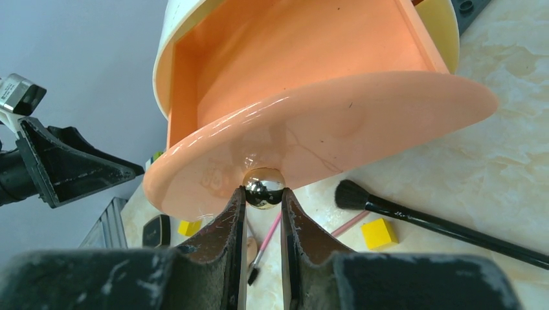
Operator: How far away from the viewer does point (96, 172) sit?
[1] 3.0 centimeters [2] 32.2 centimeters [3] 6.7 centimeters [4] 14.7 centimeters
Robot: 2
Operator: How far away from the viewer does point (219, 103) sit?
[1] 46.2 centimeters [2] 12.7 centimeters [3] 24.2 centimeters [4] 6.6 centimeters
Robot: 3
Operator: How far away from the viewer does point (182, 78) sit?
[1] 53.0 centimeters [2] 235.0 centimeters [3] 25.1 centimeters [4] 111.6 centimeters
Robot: 3
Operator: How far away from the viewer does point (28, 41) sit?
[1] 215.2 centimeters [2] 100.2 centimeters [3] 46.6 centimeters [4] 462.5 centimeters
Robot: 3
